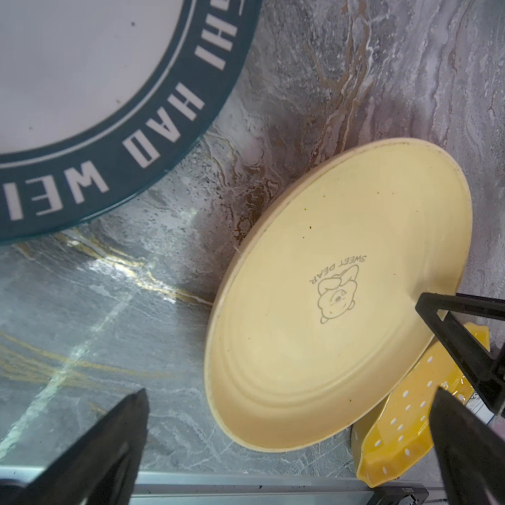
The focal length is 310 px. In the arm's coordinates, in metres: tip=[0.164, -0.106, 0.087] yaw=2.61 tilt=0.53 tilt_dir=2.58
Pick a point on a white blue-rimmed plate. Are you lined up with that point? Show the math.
White blue-rimmed plate: pixel (43, 81)
Where the gripper would land: (205, 272)
Error right in the picture ≈ -0.042 m
Error up in the picture ≈ 0.083 m
Picture right, in the arm's axes = (cos(yaw), sin(yaw)) = (cos(2.61), sin(2.61)) = (-0.862, 0.507)
Picture up, in the arm's axes = (-sin(yaw), cos(yaw)) = (-0.507, -0.862)
Move = error right * picture right + error up * picture up = -0.042 * (-0.862, 0.507) + 0.083 * (-0.507, -0.862) = (-0.006, -0.093) m
Goal = tip + move = (0.164, -0.106) + (-0.006, -0.093) = (0.158, -0.199) m
Distance to move = sqrt((-0.006)^2 + (-0.093)^2) = 0.093 m
Lined up (within 0.02 m)? 0.093 >= 0.02, so no
